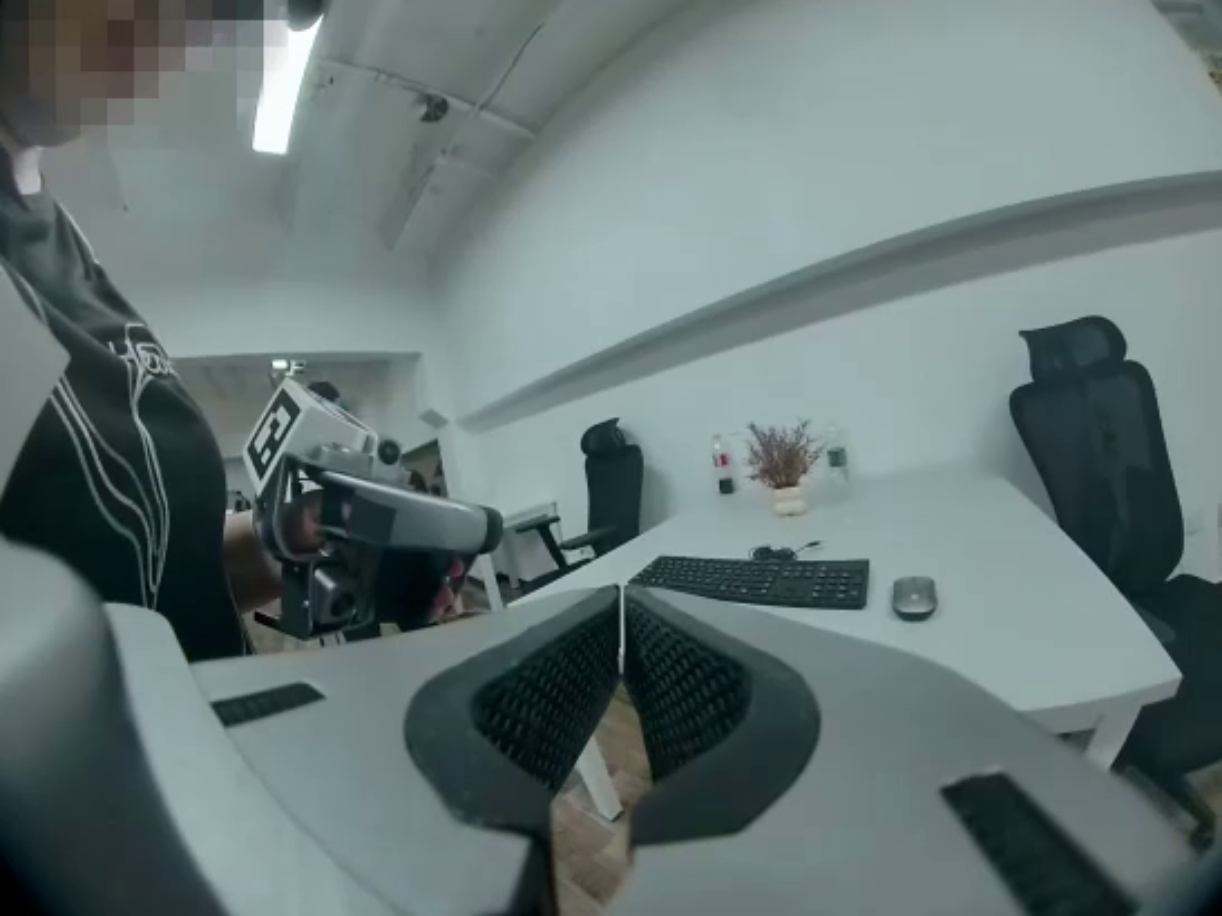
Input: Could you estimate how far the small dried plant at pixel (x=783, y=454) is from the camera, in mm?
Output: 863mm.
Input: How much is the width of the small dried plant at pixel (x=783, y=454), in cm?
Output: 20.5cm.
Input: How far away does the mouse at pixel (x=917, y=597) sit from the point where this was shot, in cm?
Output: 34.7cm.
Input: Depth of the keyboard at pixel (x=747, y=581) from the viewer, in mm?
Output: 537mm.
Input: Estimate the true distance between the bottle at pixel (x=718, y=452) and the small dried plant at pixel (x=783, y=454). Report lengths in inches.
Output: 18.4in.
